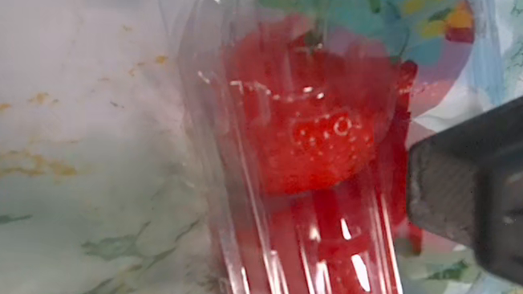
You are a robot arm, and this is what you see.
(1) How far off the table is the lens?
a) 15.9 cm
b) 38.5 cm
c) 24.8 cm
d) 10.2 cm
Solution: d
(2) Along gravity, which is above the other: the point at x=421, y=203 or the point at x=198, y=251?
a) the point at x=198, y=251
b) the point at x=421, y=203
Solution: b
